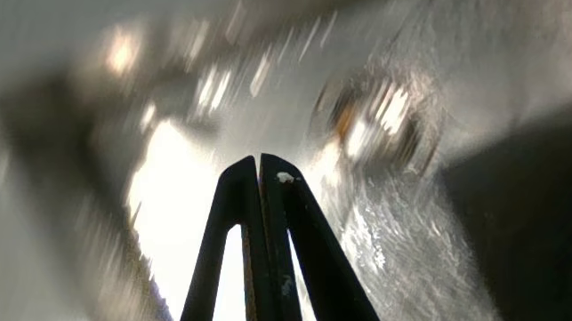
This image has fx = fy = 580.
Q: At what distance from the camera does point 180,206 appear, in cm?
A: 51.4 centimetres.
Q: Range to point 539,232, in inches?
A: 22.4 inches.
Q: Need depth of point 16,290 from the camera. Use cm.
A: 29.7 centimetres.
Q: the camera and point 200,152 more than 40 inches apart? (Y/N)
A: N.
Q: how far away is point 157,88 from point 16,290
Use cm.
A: 26.3 centimetres.
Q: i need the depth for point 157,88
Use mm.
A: 519 millimetres.
